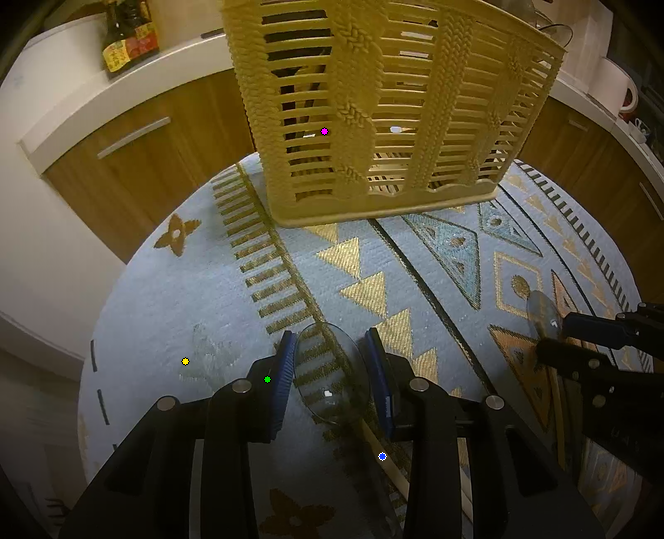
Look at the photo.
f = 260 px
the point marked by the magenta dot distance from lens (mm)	109
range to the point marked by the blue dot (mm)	104
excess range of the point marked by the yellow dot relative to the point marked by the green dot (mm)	42
